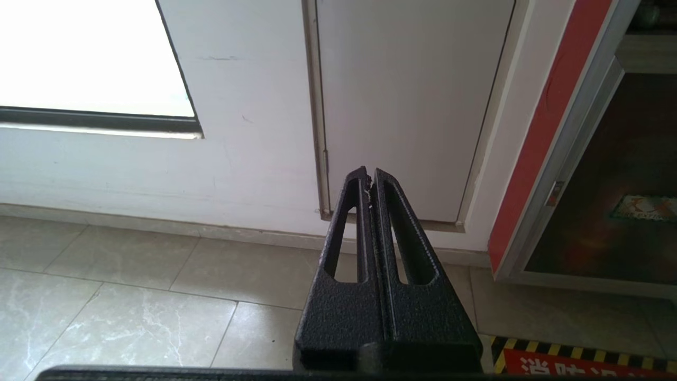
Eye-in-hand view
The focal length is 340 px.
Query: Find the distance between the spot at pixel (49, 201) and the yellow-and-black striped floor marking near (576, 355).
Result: Close to 2.25 metres.
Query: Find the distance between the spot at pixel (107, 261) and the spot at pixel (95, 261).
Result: Close to 0.05 metres.
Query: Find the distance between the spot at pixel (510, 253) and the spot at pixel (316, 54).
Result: Close to 0.86 metres.
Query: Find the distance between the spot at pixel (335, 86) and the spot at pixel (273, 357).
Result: Close to 0.92 metres.
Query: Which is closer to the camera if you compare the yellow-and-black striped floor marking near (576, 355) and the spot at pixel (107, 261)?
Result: Going with the yellow-and-black striped floor marking near (576, 355).
